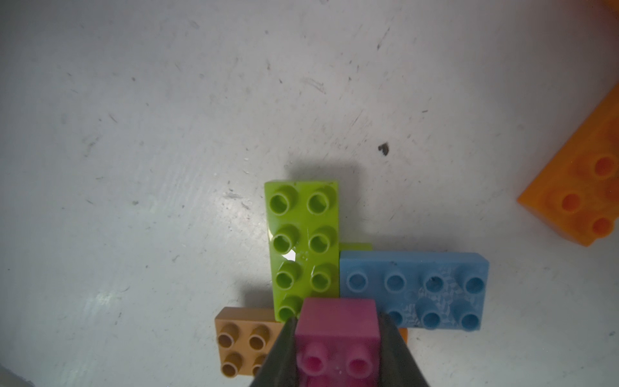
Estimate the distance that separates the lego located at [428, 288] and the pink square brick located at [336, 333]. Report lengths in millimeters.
41 millimetres.
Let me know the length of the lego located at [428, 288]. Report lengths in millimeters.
56 millimetres.
